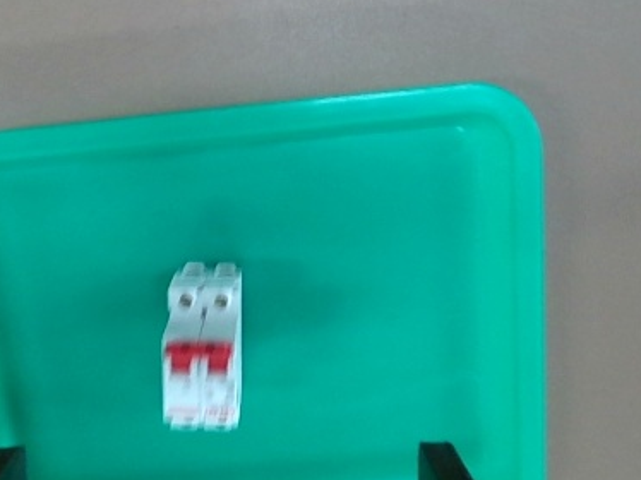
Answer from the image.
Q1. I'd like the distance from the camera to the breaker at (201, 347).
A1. Estimated at 31.5cm.

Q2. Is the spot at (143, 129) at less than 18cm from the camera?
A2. no

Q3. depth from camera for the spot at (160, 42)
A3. I'd say 33.9cm.

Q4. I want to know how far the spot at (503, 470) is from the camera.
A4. Depth: 39.8cm.

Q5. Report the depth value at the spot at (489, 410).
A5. 39.9cm from the camera.

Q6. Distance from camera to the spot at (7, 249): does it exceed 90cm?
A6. no

